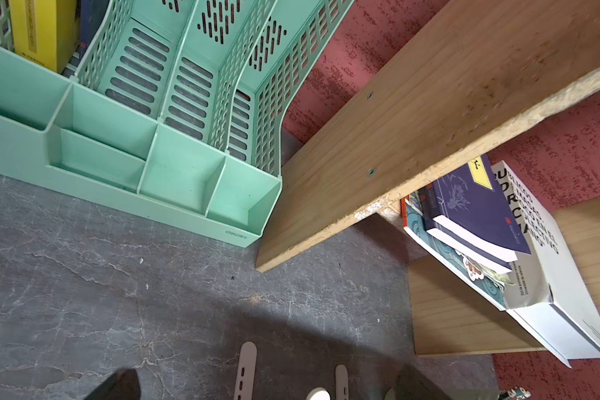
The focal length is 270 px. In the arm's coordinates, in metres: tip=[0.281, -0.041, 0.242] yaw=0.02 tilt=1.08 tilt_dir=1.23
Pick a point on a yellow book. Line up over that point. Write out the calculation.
Yellow book: at (44, 14)
Going straight down, the gripper lands at: (136, 382)
Offset right in the image ≈ -0.167 m
Offset up in the image ≈ 0.299 m
Image right, in the arm's axes = (cos(yaw), sin(yaw)) = (cos(0.02), sin(0.02)) = (1.000, 0.020)
Image up, in the arm's axes = (-sin(yaw), cos(yaw)) = (-0.020, 1.000)
Move = offset right × image right + offset up × image up = -0.167 × (1.000, 0.020) + 0.299 × (-0.020, 1.000) = (-0.173, 0.296) m
Target = tip + move = (0.281, -0.041) + (-0.173, 0.296) = (0.108, 0.255) m
Length of the move = √((-0.173)² + 0.296²) = 0.343 m
Lined up before the move (within 0.02 m)? 0.343 ≥ 0.02, so no
